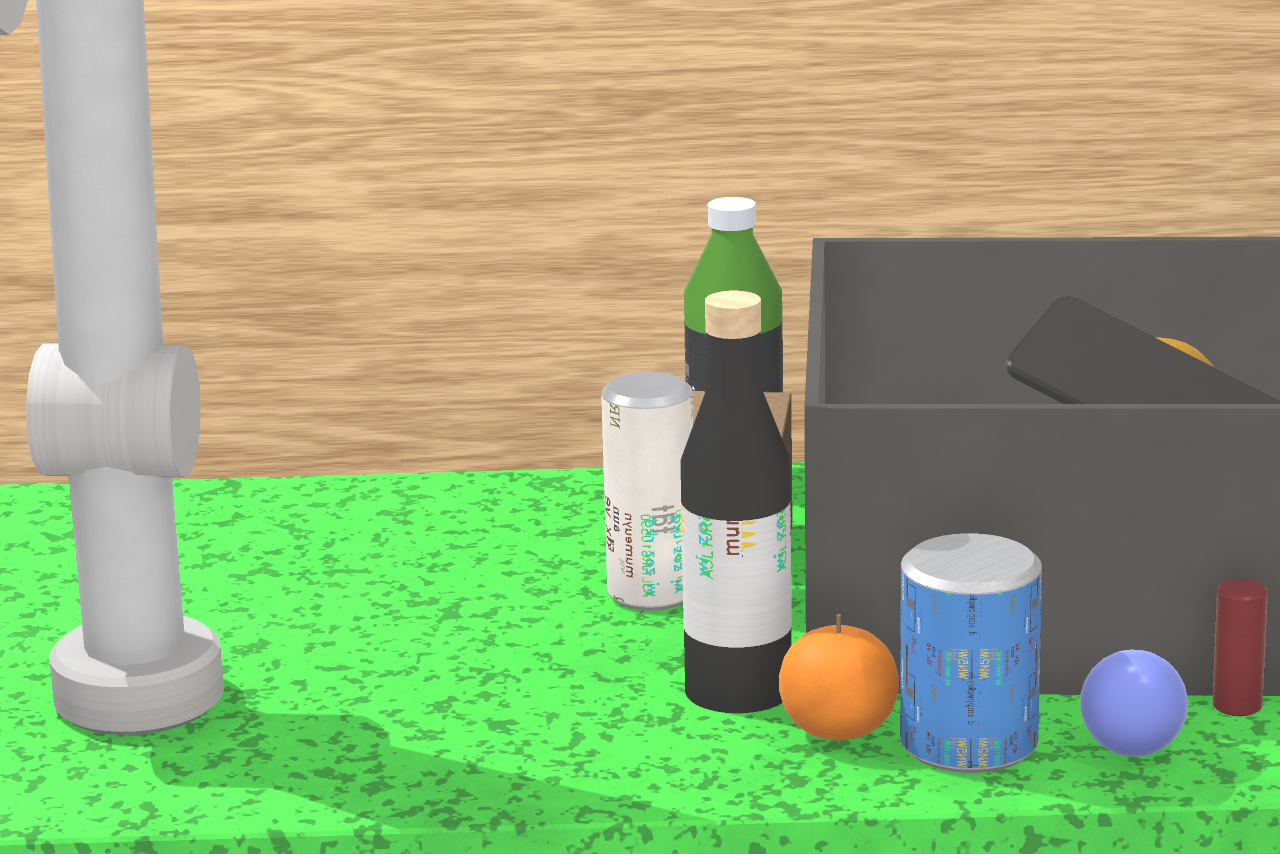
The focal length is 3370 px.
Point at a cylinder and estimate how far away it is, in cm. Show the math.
Position in the image: (1239, 647)
Endpoints: (1236, 715), (1242, 579)
Size in the image = √((1242 - 1236)² + (715 - 579)²) = 136 px
Actual size ≈ 7.5 cm
Depth = focal length × actual size / size in the image = 3370 × 7.5 / 136 = 185.8 cm
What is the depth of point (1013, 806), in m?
1.752
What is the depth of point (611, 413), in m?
1.956
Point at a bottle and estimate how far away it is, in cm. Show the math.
Position in the image: (735, 523)
Endpoints: (732, 291), (739, 712)
Size in the image = √((739 - 732)² + (712 - 291)²) = 421 px
Actual size ≈ 23.6 cm
Depth = focal length × actual size / size in the image = 3370 × 23.6 / 421 = 188.9 cm
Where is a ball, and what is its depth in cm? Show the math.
Position in the image: (1134, 703)
Endpoints: (1080, 703), (1187, 703)
Size in the image = 1187 - 1080 = 107 px
Actual size ≈ 5.6 cm
Depth = focal length × actual size / size in the image = 3370 × 5.6 / 107 = 176.4 cm
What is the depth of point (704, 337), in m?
2.111
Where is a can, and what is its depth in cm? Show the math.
Position in the image: (644, 487)
Endpoints: (647, 372), (647, 610)
Size in the image = 610 - 372 = 238 px
Actual size ≈ 14.1 cm
Depth = focal length × actual size / size in the image = 3370 × 14.1 / 238 = 199.7 cm
